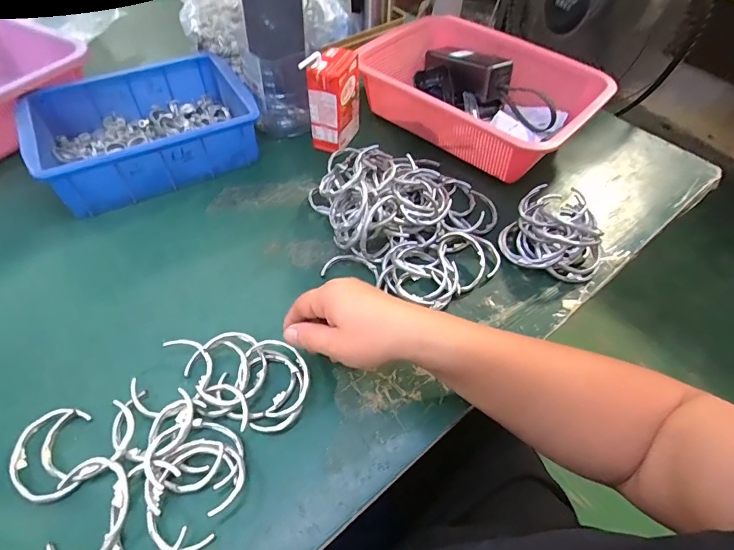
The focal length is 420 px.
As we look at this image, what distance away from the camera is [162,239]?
1.475 feet

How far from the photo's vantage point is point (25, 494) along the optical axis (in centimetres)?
29.6

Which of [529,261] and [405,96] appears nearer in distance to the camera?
[529,261]

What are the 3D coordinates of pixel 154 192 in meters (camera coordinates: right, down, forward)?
(-0.249, -0.096, 0.485)

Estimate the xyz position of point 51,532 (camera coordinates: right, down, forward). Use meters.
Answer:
(-0.218, 0.178, 0.286)

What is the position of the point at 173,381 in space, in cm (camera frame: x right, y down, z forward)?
(-16.6, 9.2, 35.5)

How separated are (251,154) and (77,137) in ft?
0.763

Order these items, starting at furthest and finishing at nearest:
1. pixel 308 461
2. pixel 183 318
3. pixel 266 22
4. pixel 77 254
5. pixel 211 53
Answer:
1. pixel 211 53
2. pixel 266 22
3. pixel 77 254
4. pixel 183 318
5. pixel 308 461

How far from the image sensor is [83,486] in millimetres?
306

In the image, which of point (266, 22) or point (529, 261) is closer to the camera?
point (529, 261)

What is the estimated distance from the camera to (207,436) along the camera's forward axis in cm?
32.8

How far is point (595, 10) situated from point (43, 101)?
0.780m

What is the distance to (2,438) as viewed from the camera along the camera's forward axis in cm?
31.7

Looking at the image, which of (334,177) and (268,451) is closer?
(268,451)

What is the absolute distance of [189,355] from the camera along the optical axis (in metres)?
0.368

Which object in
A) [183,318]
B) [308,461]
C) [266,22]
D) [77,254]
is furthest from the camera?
[266,22]

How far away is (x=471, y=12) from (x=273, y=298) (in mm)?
1869

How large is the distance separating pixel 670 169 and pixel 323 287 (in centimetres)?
51.1

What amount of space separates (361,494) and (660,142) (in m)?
0.593

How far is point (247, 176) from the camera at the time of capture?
20.46 inches

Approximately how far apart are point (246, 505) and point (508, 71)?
22.55 inches

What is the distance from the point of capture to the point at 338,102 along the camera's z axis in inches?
19.42

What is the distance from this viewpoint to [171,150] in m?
0.463
